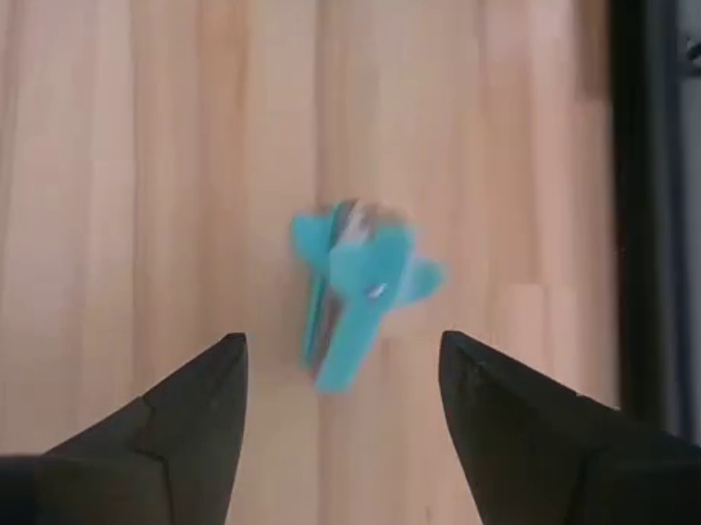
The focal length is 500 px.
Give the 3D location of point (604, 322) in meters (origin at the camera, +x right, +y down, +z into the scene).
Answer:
(0.103, 0.025, 0.212)

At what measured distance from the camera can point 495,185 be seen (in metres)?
0.194

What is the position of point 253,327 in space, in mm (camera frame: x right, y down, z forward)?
(-30, 20, 151)

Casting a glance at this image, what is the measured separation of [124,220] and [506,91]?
0.149 m

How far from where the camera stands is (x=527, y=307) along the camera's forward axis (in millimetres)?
196

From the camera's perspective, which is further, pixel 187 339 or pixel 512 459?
pixel 187 339

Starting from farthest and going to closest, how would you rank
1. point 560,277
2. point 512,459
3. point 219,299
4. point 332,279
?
1. point 560,277
2. point 219,299
3. point 332,279
4. point 512,459

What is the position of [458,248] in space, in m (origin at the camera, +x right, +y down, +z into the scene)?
(0.038, -0.005, 0.185)

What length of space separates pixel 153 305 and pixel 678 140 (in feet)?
0.670

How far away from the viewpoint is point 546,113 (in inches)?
8.13

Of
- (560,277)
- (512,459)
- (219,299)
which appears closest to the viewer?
(512,459)

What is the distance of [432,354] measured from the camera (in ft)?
0.580

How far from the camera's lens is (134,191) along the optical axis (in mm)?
139

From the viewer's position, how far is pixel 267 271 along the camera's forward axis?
0.504 ft

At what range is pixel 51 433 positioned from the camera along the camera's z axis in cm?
12.5

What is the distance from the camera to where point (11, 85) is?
12.7 cm

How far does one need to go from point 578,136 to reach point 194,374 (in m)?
0.191

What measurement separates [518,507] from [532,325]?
127mm

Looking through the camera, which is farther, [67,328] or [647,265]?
[647,265]

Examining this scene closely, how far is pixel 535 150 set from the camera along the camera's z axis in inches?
7.98

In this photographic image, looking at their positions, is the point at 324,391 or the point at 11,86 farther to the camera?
the point at 324,391

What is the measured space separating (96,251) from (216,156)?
0.148 feet

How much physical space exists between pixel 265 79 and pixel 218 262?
61mm
